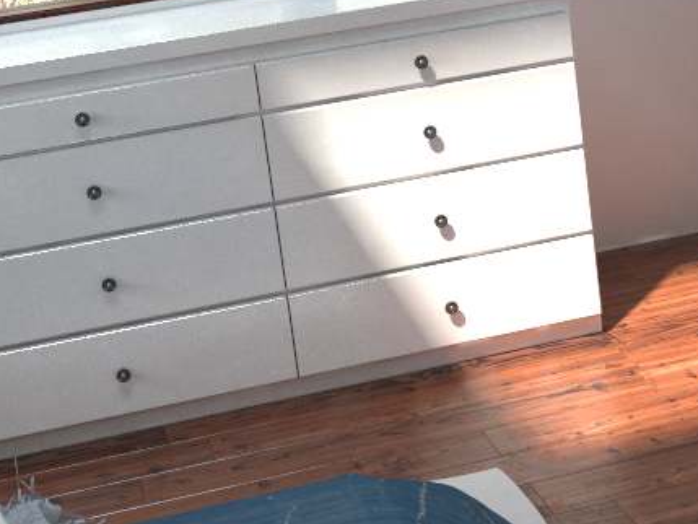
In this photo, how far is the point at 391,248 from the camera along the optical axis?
3.32 meters

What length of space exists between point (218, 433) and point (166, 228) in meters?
0.47

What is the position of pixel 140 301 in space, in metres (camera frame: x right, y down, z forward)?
(-0.46, 0.08, 3.22)

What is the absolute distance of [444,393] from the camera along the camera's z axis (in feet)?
10.9

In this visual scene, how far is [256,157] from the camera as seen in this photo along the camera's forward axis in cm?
318

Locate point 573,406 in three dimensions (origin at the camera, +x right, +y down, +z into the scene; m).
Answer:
(0.48, 0.30, 3.16)

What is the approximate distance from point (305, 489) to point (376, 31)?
1.26 meters

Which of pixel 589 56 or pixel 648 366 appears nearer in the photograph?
pixel 648 366

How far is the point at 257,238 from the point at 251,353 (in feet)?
0.88

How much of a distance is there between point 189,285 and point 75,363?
0.30 m

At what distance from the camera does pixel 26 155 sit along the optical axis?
10.1ft

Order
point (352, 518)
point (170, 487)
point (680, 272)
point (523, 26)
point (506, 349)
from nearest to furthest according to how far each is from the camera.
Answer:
point (352, 518), point (170, 487), point (523, 26), point (506, 349), point (680, 272)

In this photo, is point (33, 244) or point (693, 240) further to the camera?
point (693, 240)

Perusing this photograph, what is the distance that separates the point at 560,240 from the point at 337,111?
25.1 inches

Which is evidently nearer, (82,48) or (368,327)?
(82,48)

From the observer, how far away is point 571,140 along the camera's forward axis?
3347mm

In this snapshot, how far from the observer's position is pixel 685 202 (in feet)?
13.5

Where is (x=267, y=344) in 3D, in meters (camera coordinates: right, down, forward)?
(-0.19, 0.18, 3.31)

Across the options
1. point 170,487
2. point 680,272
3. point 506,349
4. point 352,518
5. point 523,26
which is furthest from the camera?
point 680,272

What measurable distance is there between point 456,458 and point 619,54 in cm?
147

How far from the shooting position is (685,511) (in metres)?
2.68

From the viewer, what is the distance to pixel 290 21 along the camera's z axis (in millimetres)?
3116

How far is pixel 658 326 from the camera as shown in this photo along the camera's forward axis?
3.52 meters
